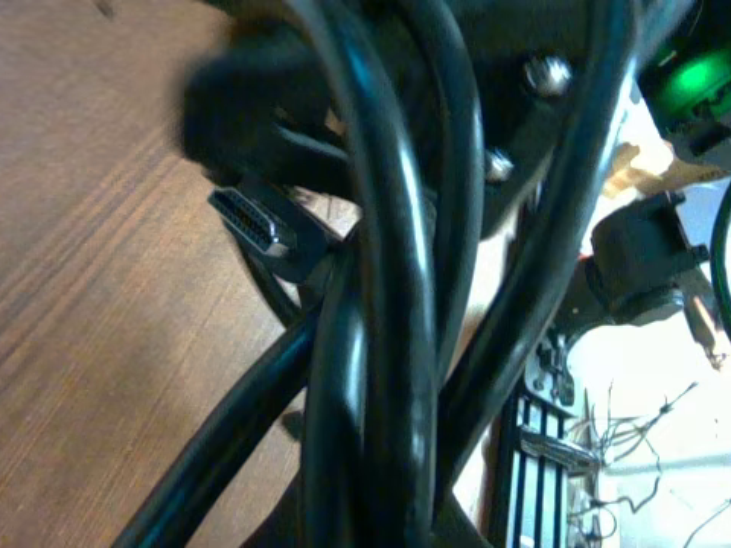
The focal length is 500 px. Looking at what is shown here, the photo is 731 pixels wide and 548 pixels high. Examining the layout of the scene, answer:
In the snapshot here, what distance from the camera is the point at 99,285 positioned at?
30.4 centimetres

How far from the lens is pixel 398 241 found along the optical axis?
69 millimetres

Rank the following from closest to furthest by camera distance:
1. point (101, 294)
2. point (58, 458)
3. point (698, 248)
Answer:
point (58, 458)
point (101, 294)
point (698, 248)

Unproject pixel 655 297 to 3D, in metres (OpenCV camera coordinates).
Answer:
(0.216, 0.018, 0.359)

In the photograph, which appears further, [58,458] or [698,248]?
[698,248]

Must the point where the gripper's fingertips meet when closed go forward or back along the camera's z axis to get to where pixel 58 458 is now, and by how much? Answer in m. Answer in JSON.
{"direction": "forward", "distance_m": 0.163}

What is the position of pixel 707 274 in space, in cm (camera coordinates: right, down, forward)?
(24.3, 0.1, 34.0)

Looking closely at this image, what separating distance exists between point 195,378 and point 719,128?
29.8cm

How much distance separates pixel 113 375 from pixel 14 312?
6.2cm

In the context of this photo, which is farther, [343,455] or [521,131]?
[521,131]

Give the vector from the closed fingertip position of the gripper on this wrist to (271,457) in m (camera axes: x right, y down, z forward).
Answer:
(-0.060, 0.081, 0.214)

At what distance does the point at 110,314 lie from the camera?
0.982ft

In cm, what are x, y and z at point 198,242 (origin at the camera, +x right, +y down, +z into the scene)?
(-11.6, -2.2, 34.7)

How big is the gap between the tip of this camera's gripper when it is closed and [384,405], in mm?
32

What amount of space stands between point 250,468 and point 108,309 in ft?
0.420

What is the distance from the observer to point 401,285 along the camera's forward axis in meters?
0.069

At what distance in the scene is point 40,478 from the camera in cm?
25.1

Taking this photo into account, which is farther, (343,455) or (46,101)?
(46,101)

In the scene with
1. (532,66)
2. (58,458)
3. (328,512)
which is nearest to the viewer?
(328,512)

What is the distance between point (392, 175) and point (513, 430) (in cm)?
35.9

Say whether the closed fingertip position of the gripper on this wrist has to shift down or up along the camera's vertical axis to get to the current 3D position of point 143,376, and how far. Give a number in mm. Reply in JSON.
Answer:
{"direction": "down", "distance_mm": 27}

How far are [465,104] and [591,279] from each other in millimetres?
367

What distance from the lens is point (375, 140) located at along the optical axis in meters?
0.070

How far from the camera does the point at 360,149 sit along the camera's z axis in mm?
70

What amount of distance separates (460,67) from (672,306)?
347 mm

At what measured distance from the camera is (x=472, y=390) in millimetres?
75

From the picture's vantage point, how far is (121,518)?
25.9cm
